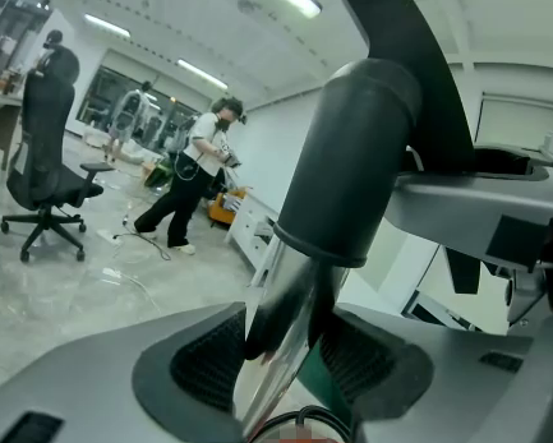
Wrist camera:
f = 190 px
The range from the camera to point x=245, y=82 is 3674 mm.
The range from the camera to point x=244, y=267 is 2126 mm.
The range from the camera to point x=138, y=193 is 2525 mm.
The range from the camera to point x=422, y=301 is 1587 mm.
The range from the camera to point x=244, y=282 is 1821 mm.
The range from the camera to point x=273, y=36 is 1855 mm.
